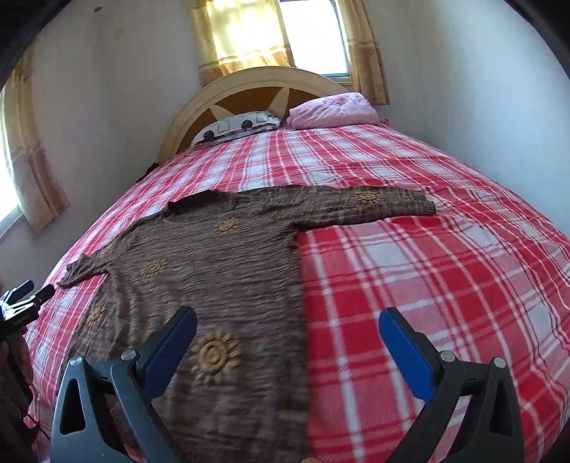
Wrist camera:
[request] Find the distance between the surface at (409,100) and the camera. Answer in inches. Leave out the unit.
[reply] 56.2
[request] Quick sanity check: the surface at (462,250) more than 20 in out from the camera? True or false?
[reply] false
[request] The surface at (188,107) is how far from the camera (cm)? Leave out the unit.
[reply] 146.5
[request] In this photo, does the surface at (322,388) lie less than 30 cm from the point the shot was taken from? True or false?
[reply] true
